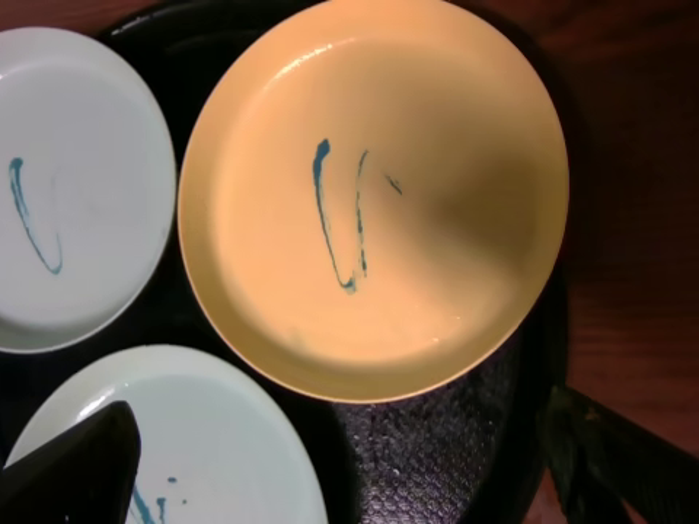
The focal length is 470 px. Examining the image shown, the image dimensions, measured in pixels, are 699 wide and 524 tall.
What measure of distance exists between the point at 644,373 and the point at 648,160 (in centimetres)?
9.5

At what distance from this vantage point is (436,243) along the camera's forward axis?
217 mm

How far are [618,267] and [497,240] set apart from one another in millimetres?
60

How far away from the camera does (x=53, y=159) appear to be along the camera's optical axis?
27.1 centimetres

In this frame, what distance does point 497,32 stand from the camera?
0.627 feet

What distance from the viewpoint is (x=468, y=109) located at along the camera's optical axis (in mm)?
212

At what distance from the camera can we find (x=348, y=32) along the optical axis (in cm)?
22.4

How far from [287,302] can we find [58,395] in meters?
0.14

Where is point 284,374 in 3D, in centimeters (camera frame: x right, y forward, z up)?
(-3.1, 22.1, -5.3)

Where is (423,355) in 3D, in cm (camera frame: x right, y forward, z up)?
(3.2, 21.2, -4.2)

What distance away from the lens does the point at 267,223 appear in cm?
24.2

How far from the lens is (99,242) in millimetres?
265

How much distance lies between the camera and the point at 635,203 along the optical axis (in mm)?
218

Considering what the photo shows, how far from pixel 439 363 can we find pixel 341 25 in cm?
16.2

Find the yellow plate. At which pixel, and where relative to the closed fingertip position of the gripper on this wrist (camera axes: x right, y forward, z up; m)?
(369, 189), offset (0.014, 0.134, 0.069)
